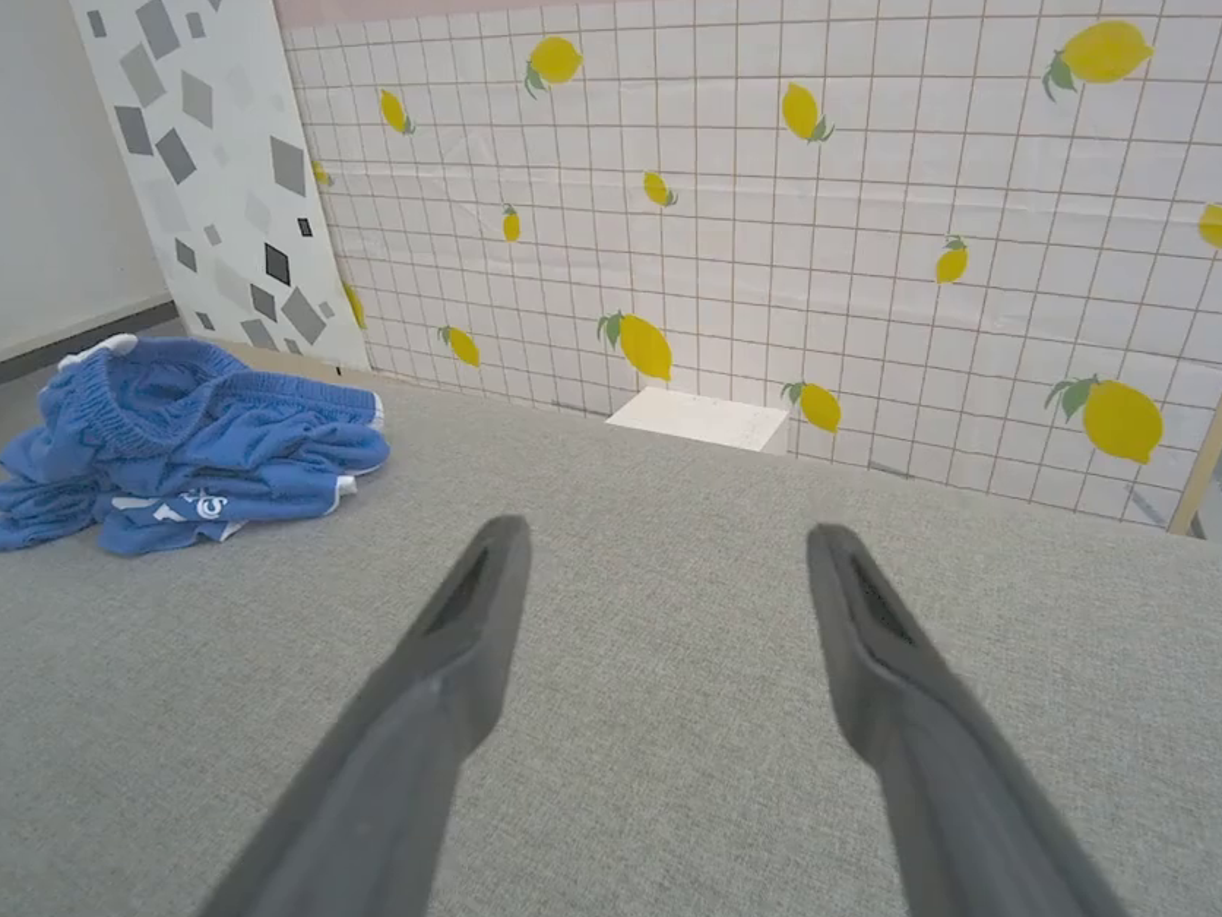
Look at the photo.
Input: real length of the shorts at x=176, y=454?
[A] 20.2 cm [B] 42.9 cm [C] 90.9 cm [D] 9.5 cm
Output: A
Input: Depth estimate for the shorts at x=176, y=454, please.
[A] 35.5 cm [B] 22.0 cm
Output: A
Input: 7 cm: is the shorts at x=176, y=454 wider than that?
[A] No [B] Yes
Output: B
